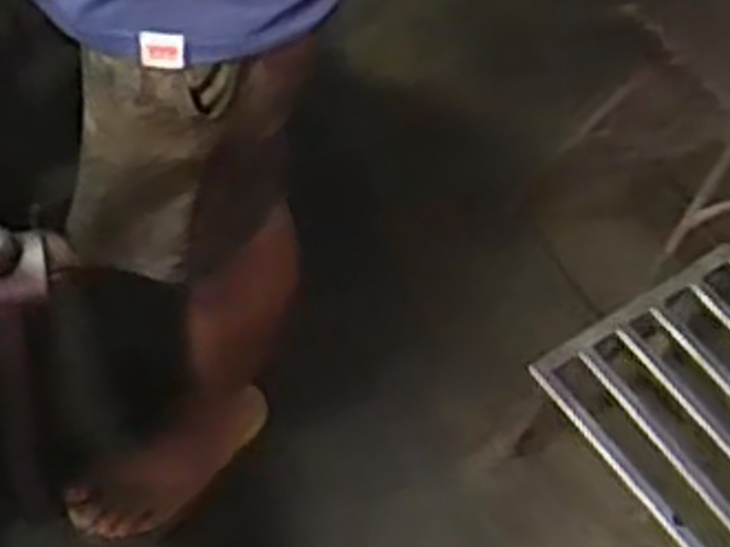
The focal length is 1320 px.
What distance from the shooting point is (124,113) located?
1.040 metres

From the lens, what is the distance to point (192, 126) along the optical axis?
3.431 ft

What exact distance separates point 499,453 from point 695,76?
556 millimetres

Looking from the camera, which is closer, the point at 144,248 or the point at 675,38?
the point at 144,248

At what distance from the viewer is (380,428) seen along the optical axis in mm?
1703

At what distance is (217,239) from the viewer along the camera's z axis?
1358 millimetres

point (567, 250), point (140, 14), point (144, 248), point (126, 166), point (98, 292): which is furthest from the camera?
point (567, 250)

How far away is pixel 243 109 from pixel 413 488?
2.508 feet

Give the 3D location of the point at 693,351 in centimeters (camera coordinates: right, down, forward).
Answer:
(39.8, 9.4, 168.1)

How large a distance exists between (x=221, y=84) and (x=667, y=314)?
2.837ft

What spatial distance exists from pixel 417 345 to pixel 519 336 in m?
0.146

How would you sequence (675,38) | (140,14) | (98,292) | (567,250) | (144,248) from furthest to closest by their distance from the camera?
1. (567,250)
2. (98,292)
3. (675,38)
4. (144,248)
5. (140,14)

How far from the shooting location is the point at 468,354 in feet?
5.842

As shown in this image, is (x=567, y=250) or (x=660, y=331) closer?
(x=660, y=331)

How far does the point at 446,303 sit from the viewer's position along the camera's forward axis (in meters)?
1.780

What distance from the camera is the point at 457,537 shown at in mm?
1688

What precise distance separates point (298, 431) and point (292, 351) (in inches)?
3.93

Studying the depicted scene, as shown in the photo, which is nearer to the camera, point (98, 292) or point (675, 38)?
point (675, 38)

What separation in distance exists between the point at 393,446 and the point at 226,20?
0.853 m

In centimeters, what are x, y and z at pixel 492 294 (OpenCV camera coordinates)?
(16.9, 2.7, 179.6)

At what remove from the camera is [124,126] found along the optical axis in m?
1.052

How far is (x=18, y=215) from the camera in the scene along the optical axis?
169.6cm

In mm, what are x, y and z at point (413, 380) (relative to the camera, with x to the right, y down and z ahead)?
(62, 140, 1758)
